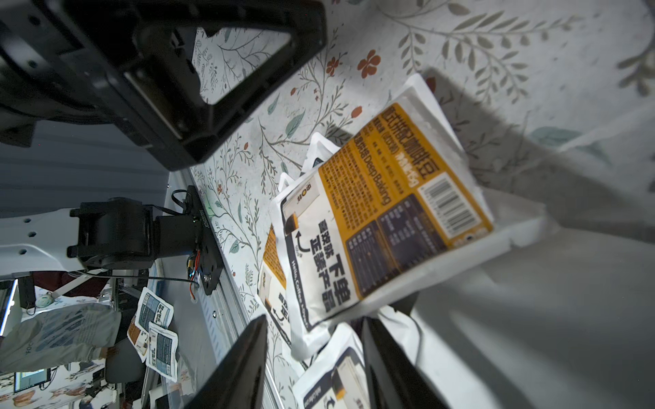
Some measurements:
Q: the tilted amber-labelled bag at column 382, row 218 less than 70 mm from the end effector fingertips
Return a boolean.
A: True
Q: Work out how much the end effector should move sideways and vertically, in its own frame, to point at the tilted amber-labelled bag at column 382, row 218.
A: 26 mm to the right, 39 mm up
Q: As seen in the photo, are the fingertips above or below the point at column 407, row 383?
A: Above
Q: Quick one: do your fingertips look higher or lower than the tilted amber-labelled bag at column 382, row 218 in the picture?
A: Lower
